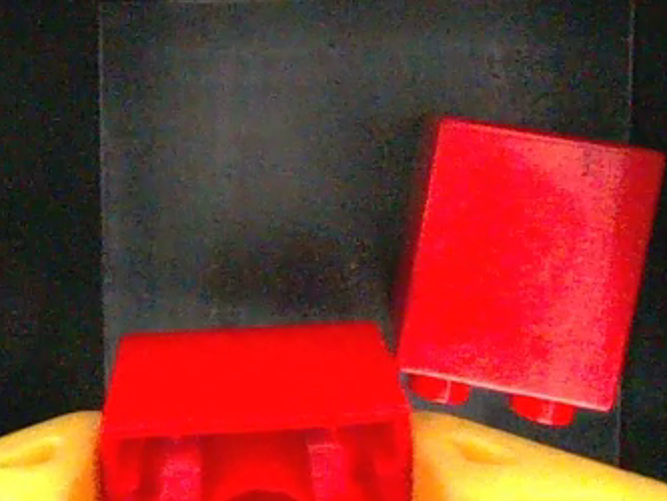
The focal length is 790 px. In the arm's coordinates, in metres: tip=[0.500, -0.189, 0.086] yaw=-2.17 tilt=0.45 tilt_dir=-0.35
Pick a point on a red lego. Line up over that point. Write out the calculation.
Red lego: pixel (251, 479)
Where the gripper would land: (255, 456)
Gap right in the picture ≈ 0.001 m
Gap up in the picture ≈ 0.003 m
Picture right, in the arm's axes = (cos(yaw), sin(yaw)) = (cos(-2.17), sin(-2.17)) = (-0.564, -0.826)
Picture up, in the arm's axes = (-sin(yaw), cos(yaw)) = (0.826, -0.564)
Move = gap right × picture right + gap up × picture up = 0.001 × (-0.564, -0.826) + 0.003 × (0.826, -0.564) = (0.002, -0.003) m
Goal = tip + move = (0.500, -0.189) + (0.002, -0.003) = (0.502, -0.192) m
Distance to move = √(0.002² + (-0.003)²) = 0.004 m
Lined up to begin with (within 0.02 m)? 0.004 < 0.02, so yes
